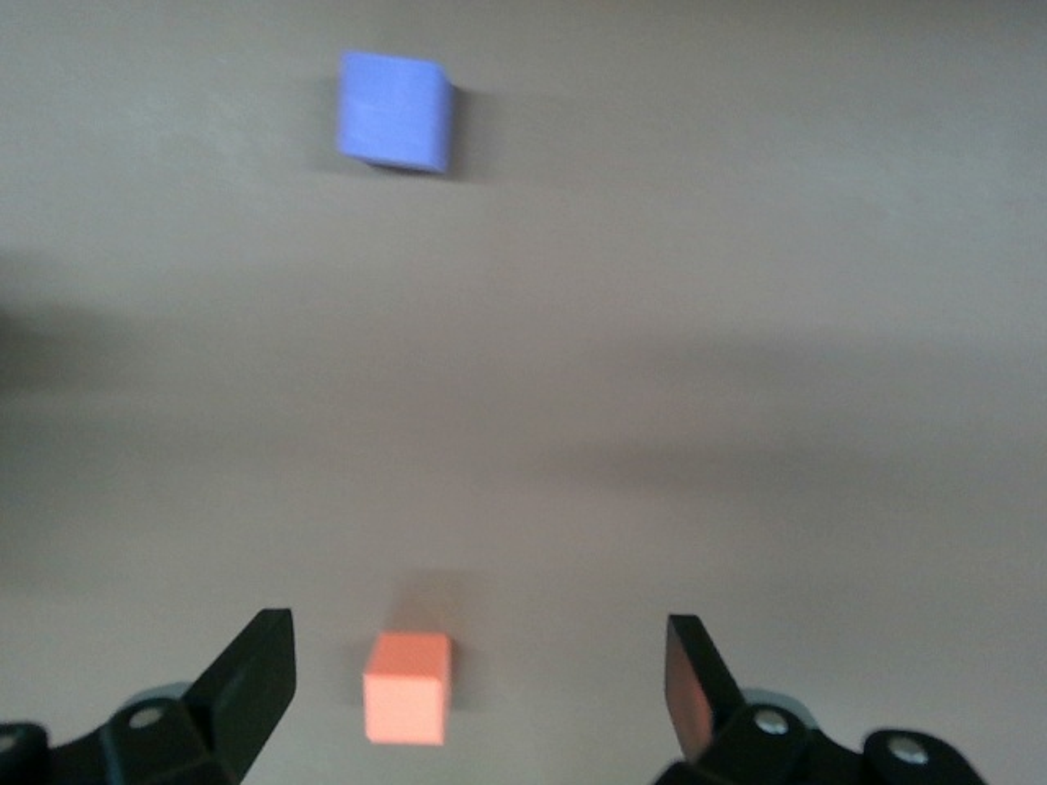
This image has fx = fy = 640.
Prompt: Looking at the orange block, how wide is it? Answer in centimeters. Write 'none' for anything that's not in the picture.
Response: That'd be about 7.1 centimeters.

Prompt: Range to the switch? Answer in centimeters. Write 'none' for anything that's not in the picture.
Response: none

